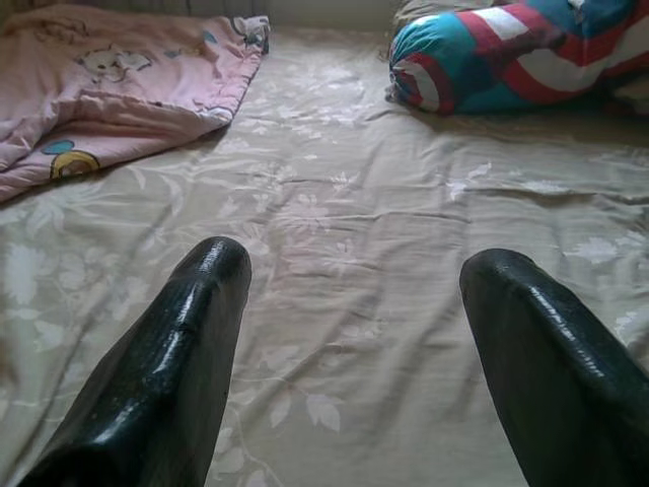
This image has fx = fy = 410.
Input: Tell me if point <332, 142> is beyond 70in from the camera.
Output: no
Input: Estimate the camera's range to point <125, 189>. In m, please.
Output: 0.604m
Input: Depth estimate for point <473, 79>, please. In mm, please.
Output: 791mm
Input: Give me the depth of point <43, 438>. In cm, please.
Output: 34.0cm
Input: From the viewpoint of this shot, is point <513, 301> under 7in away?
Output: yes
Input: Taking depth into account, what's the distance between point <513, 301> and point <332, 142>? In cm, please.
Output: 70.8cm
